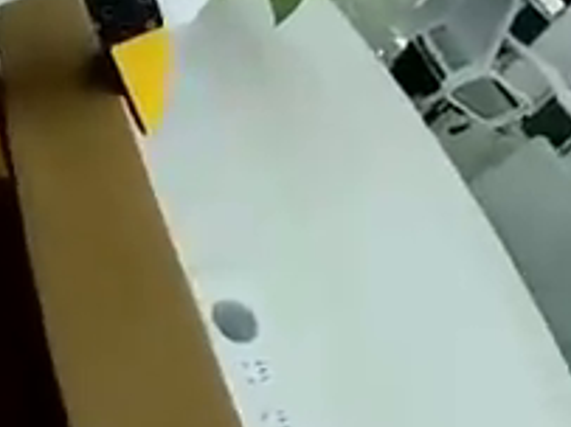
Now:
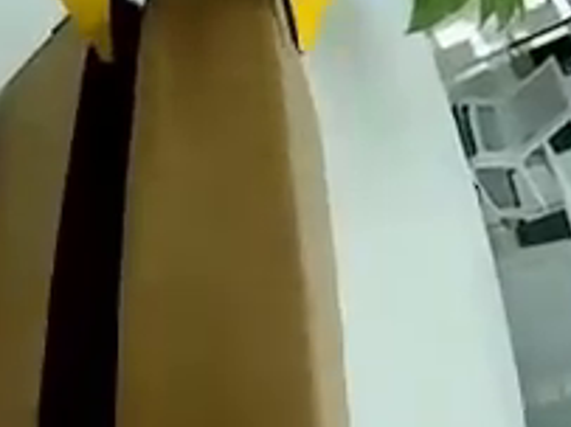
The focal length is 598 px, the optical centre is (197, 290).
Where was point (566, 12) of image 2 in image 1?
out of view
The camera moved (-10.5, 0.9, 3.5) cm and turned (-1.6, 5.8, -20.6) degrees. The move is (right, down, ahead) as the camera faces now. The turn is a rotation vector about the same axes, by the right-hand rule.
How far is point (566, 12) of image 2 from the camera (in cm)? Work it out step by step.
Same point in image 1: out of view, so can't triangulate
Depth ≈ 476.7 cm
